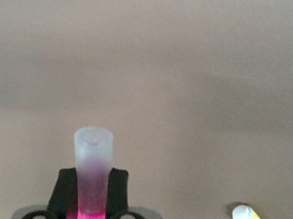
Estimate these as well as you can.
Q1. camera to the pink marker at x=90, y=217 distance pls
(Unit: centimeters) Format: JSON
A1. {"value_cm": 16.2}

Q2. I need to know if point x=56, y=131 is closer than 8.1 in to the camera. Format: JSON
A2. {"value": false}

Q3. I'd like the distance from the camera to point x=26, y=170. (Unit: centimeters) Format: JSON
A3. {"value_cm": 28.2}

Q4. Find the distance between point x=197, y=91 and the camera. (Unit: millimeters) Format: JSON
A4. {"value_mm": 240}

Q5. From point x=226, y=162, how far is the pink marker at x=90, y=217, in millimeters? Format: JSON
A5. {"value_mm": 131}

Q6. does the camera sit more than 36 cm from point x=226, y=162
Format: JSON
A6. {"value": false}

